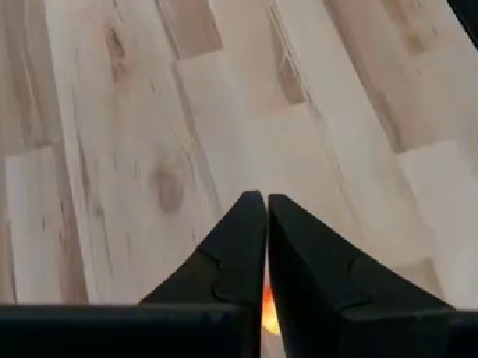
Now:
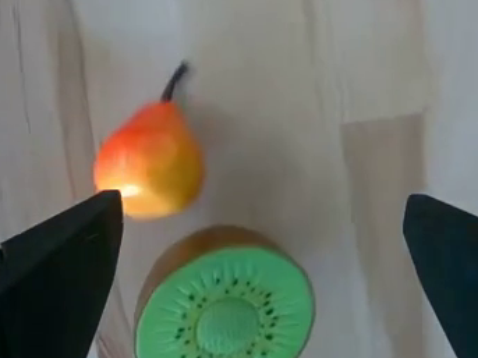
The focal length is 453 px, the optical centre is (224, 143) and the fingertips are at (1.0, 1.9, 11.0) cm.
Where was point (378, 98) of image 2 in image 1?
[403, 252]
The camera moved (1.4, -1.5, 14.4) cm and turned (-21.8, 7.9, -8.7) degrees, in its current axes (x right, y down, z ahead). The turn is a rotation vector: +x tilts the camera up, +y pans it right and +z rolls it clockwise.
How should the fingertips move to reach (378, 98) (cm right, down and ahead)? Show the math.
In image 1: (403, 252)
Lens distortion: small
With the camera's turn undone = (403, 252) rotated by (21.8, -7.9, 8.7) degrees = (326, 96)
Shift in x = 326 - 378 = -52 px
Pixels from centre = 326 - 224 = 102 px
Depth = (focal length · move right - pixels from centre · move ahead) / shift = (453 · 1.4 - 102 · 14.4) / (-52) = (634.2 - 1468.8) / (-52) = -834.6 / (-52) = 16.1 cm
Right of the camera = (x - centre x) · depth / focal length = (378 - 224) · 16.1 / 453 = 5.5 cm
Down from the camera = (y - centre y) · depth / focal length = (98 - 143) · 16.1 / 453 = -1.6 cm
From the fingertips = (right, down, depth) - fingertips = (5.5, -1.6, 16.1) - (1.0, 1.9, 11.0) = (4.5, -3.5, 5.1) cm
Between the fingers? no
